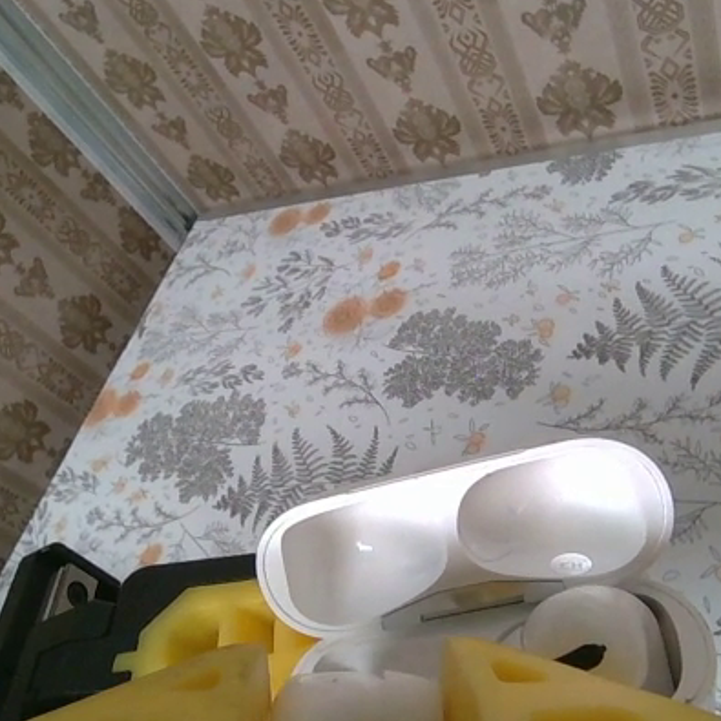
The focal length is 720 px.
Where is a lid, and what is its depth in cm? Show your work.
Pixel: (575, 512)
Opposite edges: (257, 575), (670, 496)
Span in pixels = √((670 − 257)² + (575 − 496)²) = 420 px
Actual span ≈ 5.9 cm
Distance from the camera = focal length × actual span ÷ span in pixels = 720 × 5.9 ÷ 420 = 10.1 cm
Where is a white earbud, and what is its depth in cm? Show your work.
Pixel: (595, 630)
Opposite edges: (537, 608), (665, 652)
Span in pixels = √((665 − 537)² + (652 − 608)²) = 135 px
Actual span ≈ 1.7 cm
Distance from the camera = focal length × actual span ÷ span in pixels = 720 × 1.7 ÷ 135 = 9.1 cm
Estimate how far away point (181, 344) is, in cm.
70.9
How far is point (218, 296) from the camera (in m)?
0.723
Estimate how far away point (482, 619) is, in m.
0.100
